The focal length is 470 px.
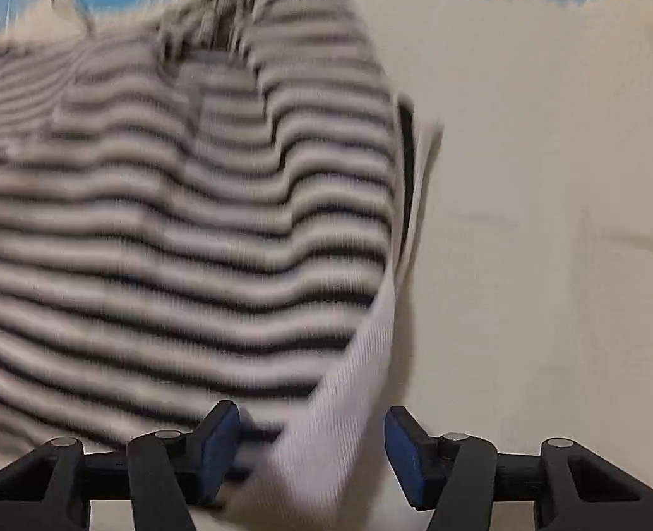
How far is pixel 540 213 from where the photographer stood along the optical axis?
21.5 cm

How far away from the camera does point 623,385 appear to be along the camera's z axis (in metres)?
0.179

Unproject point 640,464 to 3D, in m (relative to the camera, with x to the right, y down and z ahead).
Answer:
(0.142, 0.085, 0.164)

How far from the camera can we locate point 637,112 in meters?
0.230

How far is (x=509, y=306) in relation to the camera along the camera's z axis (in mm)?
201

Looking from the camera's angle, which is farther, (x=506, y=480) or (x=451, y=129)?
(x=451, y=129)

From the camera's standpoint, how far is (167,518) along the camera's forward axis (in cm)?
6.0

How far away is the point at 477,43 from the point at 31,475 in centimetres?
30.3

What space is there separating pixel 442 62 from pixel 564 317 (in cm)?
16.2

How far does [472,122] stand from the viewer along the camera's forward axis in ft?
0.786

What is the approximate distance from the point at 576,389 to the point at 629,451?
0.133ft

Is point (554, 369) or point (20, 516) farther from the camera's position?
point (554, 369)

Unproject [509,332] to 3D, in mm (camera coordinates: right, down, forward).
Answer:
(81, 29, 196)

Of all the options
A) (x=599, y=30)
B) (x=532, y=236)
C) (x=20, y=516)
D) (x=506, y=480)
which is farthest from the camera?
(x=599, y=30)

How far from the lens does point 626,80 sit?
24.0 cm

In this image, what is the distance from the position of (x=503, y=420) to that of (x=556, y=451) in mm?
107

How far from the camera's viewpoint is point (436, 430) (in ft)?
0.608

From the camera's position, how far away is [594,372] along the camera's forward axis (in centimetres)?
18.3

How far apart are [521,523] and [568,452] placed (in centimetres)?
9.4

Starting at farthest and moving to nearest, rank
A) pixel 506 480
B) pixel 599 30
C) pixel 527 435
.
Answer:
pixel 599 30 → pixel 527 435 → pixel 506 480

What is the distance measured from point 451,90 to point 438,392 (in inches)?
6.54

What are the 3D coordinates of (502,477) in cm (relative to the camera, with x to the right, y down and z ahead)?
(3.5, 4.0, 8.0)

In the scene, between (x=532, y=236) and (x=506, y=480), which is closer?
(x=506, y=480)
